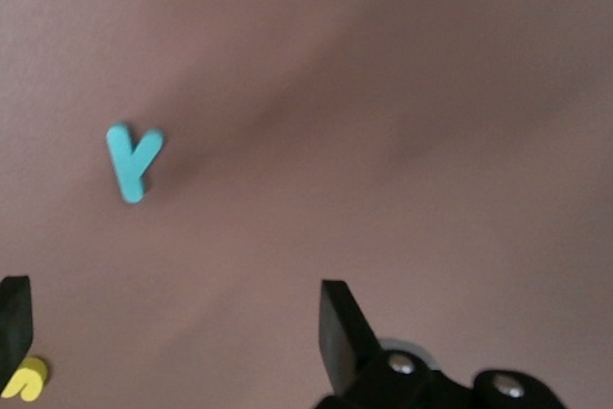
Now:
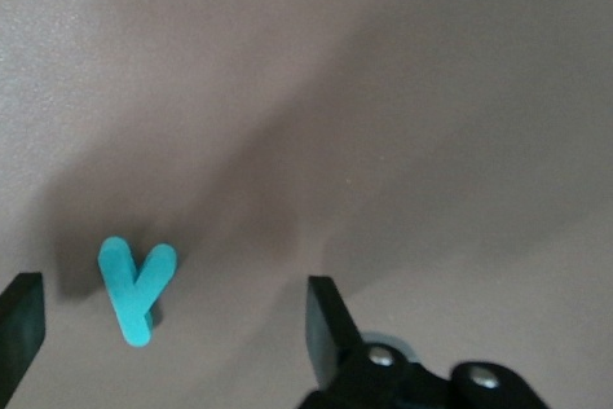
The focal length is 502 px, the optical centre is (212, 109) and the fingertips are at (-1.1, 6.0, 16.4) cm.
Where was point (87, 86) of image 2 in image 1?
[103, 10]
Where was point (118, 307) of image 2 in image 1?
[118, 172]
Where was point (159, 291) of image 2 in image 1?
[149, 161]
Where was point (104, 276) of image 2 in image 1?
[109, 150]
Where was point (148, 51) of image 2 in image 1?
out of view
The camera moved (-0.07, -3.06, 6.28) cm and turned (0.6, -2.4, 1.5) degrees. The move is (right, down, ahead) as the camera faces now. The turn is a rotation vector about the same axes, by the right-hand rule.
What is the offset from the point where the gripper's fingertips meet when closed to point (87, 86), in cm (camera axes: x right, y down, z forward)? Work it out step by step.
In image 1: (103, 10)
Lens distortion: small
Corrected for the turn = (103, 10) rotated by (-0.6, 2.4, -1.5) degrees = (123, 19)
Disparity in y = 19 - 86 = -67 px
Pixels from centre = 19 - 109 = -90 px
Depth = (focal length · move down - pixels from centre · move ahead) / disparity = (502 · (-3.06) - (-90) · 6.28) / (-67) = (-1536.12 - (-565.2)) / (-67) = -970.92 / (-67) = 14.5 cm
Right of the camera = (x - centre x) · depth / focal length = (87 - 212) · 14.5 / 502 = -3.6 cm
Down from the camera = (y - centre y) · depth / focal length = (86 - 109) · 14.5 / 502 = -0.7 cm
From the fingertips = (right, down, depth) - fingertips = (-3.6, -0.7, 14.5) - (-1.1, 6.0, 16.4) = (-2.5, -6.7, -1.9) cm
Would closing now pinch that exact spot? no
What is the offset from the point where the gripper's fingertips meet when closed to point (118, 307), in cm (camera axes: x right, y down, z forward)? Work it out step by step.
In image 1: (118, 172)
Lens distortion: small
Corrected for the turn = (118, 172) rotated by (-0.6, 2.4, -1.5) degrees = (141, 179)
Disparity in y = 179 - 307 = -128 px
Pixels from centre = 179 - 109 = 70 px
Depth = (focal length · move down - pixels from centre · move ahead) / disparity = (502 · (-3.06) - 70 · 6.28) / (-128) = (-1536.12 - 439.6) / (-128) = -1975.72 / (-128) = 15.4 cm
Right of the camera = (x - centre x) · depth / focal length = (118 - 212) · 15.4 / 502 = -2.9 cm
Down from the camera = (y - centre y) · depth / focal length = (307 - 109) · 15.4 / 502 = 6.1 cm
From the fingertips = (right, down, depth) - fingertips = (-2.9, 6.1, 15.4) - (-1.1, 6.0, 16.4) = (-1.8, 0.1, -1.0) cm
Would closing now pinch that exact spot? yes
